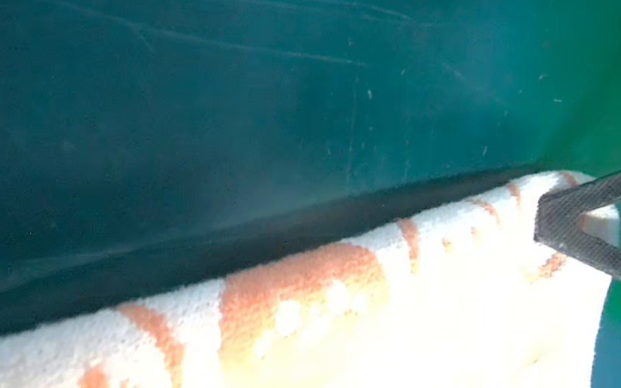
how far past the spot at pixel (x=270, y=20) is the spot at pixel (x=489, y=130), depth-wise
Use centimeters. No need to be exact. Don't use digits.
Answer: seven centimetres
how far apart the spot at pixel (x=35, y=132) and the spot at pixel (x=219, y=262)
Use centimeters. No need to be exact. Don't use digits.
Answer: five centimetres
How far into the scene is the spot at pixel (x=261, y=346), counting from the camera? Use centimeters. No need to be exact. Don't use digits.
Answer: twelve centimetres
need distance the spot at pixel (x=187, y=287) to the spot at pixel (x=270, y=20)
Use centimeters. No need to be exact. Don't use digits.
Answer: six centimetres
